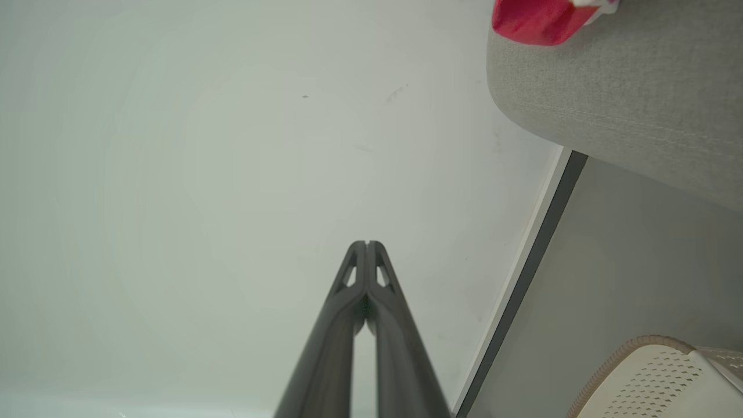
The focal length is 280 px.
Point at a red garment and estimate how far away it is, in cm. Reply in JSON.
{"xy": [537, 22], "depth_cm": 18.8}
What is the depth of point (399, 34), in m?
0.481
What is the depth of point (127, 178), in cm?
55.7
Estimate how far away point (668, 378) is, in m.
0.338
